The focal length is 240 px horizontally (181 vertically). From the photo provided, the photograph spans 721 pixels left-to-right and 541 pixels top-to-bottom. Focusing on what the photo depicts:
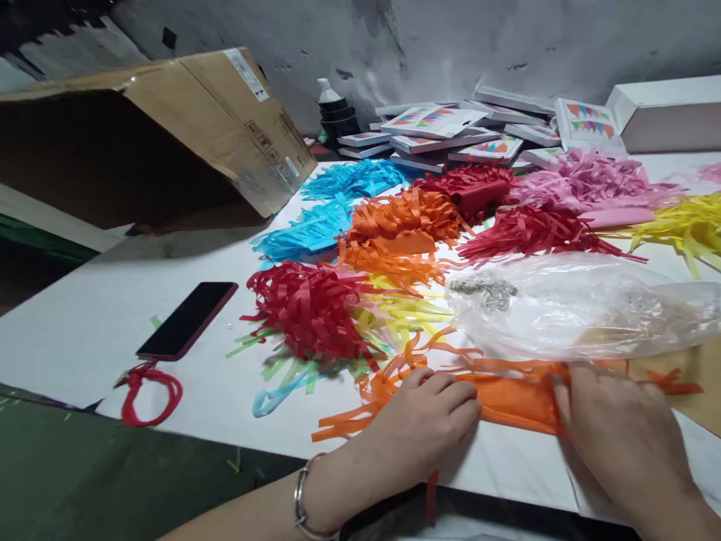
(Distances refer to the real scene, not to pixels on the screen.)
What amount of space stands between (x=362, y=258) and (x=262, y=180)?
408 millimetres

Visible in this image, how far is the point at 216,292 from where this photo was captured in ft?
1.687

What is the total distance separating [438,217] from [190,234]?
63.2 cm

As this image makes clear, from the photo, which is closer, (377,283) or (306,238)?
(377,283)

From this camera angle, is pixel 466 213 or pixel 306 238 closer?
pixel 466 213

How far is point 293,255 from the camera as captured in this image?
0.534 meters

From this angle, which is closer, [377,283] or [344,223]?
[377,283]

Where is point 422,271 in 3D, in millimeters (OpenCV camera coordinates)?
(101, 3, 379)

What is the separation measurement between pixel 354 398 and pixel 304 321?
141mm

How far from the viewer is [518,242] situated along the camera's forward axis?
353 millimetres

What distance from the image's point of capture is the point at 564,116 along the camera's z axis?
1.468ft

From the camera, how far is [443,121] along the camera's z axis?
1.757 feet

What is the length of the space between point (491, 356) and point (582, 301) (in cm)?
16.9

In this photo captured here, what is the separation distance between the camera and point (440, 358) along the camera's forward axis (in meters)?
0.294

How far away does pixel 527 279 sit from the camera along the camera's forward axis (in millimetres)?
308

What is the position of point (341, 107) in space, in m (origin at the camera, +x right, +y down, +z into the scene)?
(-0.053, -0.714, 0.826)

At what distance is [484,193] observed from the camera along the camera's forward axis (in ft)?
1.319

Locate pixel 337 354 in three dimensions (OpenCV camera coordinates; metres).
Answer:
(-0.024, 0.136, 0.313)

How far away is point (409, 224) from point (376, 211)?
7.1 centimetres

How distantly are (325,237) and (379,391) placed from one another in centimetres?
35.3

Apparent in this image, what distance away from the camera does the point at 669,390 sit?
0.173m
